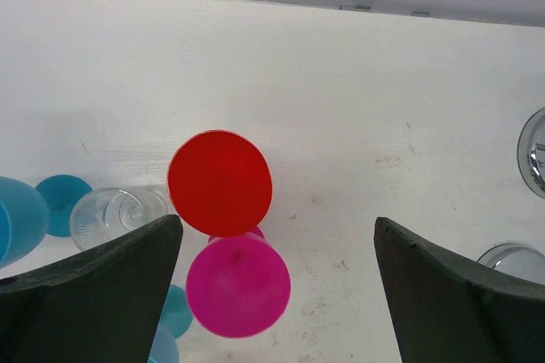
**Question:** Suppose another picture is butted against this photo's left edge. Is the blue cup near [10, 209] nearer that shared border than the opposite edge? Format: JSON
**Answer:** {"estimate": "yes"}

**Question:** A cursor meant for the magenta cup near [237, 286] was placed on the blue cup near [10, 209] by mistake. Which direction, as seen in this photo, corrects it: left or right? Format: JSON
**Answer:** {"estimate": "right"}

